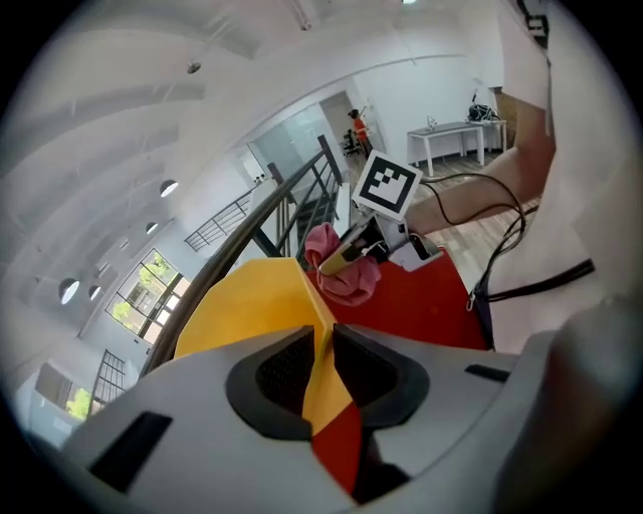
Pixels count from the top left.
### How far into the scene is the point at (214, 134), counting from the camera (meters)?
Depth: 2.647 meters.

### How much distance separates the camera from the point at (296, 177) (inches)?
49.4 inches or so.

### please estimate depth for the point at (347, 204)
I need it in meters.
The point at (347, 204) sits about 2.517 meters away.

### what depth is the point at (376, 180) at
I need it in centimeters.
Roughly 15.9 centimeters.

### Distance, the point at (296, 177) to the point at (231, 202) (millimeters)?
Somewhere around 3873 millimeters.

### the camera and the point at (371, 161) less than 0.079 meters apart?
nope

